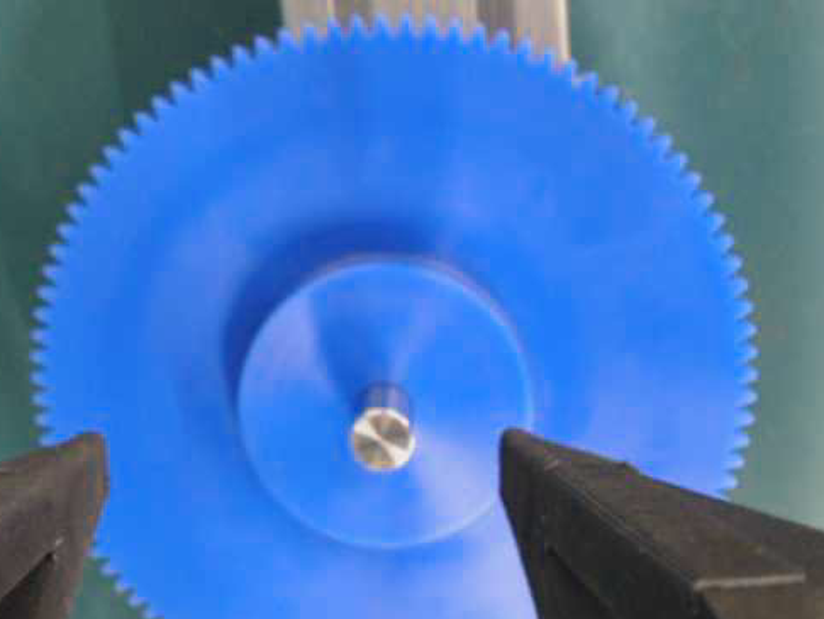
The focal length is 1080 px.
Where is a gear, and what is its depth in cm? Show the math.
Position in the image: (378, 246)
Edge pixels: (139, 603), (626, 103)
Span in the image = sqrt((626 - 139)^2 + (603 - 103)^2) = 698 px
Real span ≈ 15.2 cm
Depth = focal length * real span / span in the image = 1080 * 15.2 / 698 = 23.5 cm
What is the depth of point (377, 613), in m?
0.246
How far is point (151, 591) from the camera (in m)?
0.248
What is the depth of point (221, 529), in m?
0.243
